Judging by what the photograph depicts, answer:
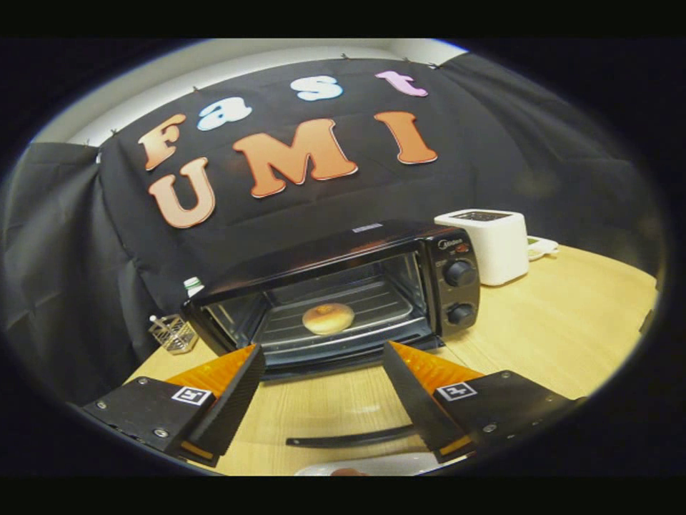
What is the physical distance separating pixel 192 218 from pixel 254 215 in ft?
0.886

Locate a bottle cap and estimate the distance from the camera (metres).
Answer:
[192, 283], 0.420 metres

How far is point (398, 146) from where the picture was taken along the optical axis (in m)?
0.762

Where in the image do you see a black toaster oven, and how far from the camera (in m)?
(359,247), 0.244 m

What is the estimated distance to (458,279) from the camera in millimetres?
216

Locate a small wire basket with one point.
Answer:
[174,332]

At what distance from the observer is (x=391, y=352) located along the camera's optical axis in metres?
0.133

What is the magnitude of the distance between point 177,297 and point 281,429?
91.6 centimetres

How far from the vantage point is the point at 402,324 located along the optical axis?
271 mm

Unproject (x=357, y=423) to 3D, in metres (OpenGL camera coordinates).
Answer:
(0.021, -0.202, -0.182)

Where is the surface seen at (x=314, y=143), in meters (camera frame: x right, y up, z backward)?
(-0.095, 0.486, -0.750)

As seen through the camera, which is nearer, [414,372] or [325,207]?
[414,372]

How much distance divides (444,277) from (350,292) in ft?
0.640

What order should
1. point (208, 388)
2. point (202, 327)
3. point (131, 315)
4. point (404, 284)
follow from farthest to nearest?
point (131, 315) → point (404, 284) → point (202, 327) → point (208, 388)

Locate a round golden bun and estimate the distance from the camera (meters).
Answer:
(328,317), 0.286 meters

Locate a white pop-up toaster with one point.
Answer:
[491,243]

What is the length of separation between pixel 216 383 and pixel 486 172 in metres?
1.129

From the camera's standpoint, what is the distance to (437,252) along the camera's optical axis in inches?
8.61

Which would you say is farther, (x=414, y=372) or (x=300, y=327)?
(x=300, y=327)

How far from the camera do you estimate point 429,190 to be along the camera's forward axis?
2.626ft

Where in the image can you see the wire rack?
(374, 305)

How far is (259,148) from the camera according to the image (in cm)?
73.5

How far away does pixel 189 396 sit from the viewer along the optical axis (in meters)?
0.058
